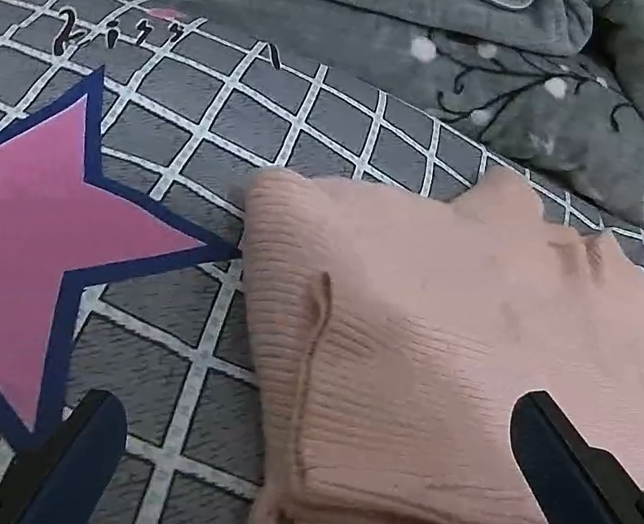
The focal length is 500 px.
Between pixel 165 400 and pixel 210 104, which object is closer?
pixel 165 400

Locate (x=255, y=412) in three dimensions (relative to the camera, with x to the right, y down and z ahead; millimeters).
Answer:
(-21, 47, 152)

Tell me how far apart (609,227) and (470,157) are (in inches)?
5.63

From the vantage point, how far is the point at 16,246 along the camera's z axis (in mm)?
152

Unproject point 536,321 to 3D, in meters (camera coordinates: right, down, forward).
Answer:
(0.108, 0.030, 0.235)

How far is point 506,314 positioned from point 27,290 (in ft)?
0.66

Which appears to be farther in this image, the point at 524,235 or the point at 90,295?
the point at 524,235

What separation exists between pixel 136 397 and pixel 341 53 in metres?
0.27

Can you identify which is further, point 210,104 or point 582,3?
point 582,3

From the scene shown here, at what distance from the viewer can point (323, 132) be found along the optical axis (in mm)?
270

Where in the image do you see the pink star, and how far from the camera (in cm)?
(2,221), 15.6 cm

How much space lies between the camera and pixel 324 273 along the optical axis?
6.25 inches

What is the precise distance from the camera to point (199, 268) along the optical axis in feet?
0.60

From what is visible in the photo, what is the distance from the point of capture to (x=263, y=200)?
17.8 cm

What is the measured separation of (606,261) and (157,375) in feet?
0.97

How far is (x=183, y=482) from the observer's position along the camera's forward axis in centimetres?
12.5

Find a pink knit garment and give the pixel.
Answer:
[459,344]

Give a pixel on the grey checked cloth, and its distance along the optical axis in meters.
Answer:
(182, 474), 0.126 meters

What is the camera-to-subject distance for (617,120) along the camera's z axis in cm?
35.1

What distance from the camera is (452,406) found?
0.14 metres
